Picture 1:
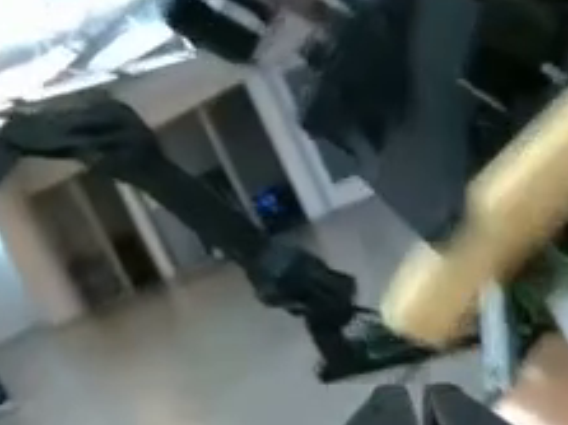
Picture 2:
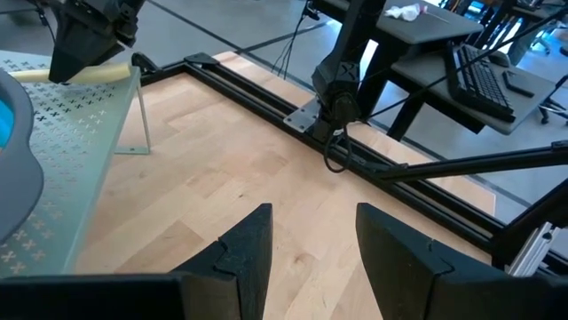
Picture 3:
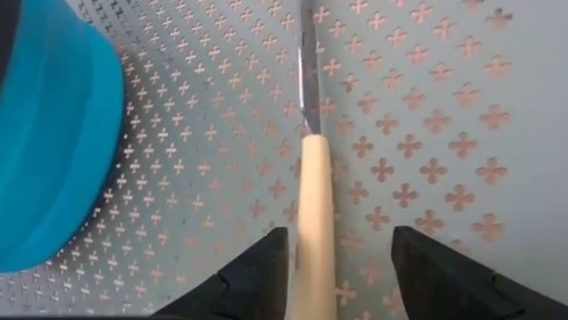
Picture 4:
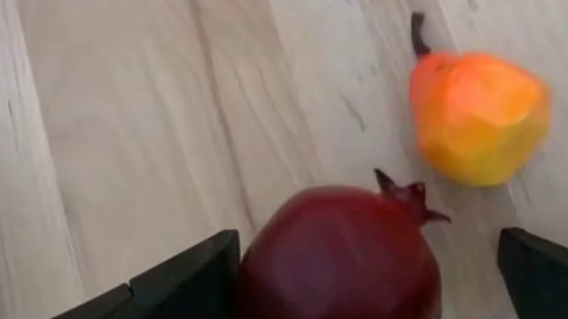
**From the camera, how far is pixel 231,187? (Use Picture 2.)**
Roughly 460 mm.

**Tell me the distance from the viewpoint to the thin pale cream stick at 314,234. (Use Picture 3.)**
I'd say 114 mm.

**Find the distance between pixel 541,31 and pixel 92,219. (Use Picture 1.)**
About 5590 mm, straight-line.

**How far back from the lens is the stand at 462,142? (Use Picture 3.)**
About 108 mm from the camera.

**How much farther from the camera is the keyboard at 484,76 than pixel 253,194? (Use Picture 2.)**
The keyboard at 484,76 is 368 mm farther back.

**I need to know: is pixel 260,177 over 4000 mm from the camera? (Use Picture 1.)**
Yes

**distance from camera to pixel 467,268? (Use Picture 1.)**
About 195 mm from the camera.

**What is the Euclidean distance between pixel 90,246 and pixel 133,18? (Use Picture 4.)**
Estimated: 79 mm.

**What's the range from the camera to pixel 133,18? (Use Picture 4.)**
It's roughly 153 mm from the lens.

